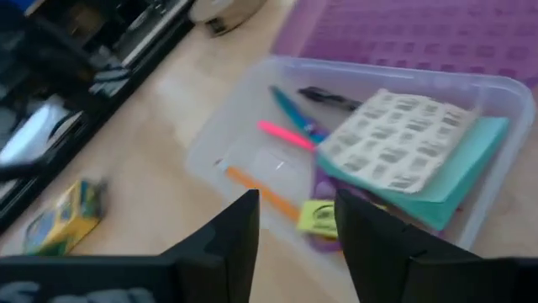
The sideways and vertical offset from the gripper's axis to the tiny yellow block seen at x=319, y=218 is 0.7 inches to the right and 1.4 inches down.
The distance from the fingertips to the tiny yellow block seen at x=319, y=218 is 2.3 inches.
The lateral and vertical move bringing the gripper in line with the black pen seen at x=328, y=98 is 1.5 inches to the right and 0.7 inches up.
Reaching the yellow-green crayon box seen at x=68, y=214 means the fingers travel 9.9 inches to the left, 4.9 inches down and 7.0 inches forward.
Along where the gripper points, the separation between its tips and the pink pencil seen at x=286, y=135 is 5.1 inches.
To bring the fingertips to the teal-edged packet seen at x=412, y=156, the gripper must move 2.6 inches to the right, 0.1 inches up and 1.6 inches forward.
